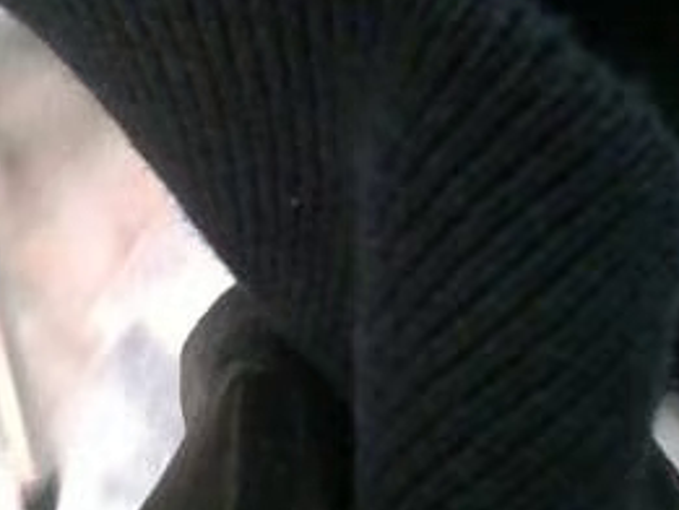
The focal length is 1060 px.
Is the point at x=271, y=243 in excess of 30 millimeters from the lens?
yes

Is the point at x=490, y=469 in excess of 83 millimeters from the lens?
no

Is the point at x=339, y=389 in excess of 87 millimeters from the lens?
no

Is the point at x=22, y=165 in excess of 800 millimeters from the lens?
yes

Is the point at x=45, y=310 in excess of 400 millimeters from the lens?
yes

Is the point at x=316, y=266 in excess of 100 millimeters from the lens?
no

